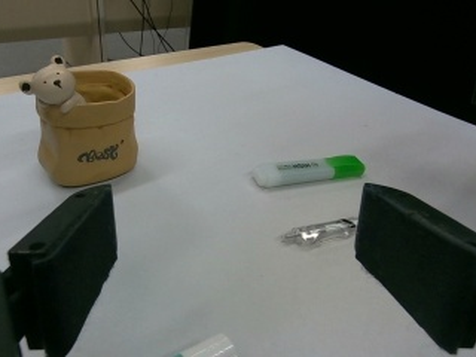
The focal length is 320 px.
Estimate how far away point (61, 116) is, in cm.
23.2
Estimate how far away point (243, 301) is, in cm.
21.3
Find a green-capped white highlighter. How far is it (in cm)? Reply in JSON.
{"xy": [289, 173], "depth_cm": 30.6}
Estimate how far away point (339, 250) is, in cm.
25.7
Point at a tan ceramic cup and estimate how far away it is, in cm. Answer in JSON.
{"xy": [89, 146], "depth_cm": 25.3}
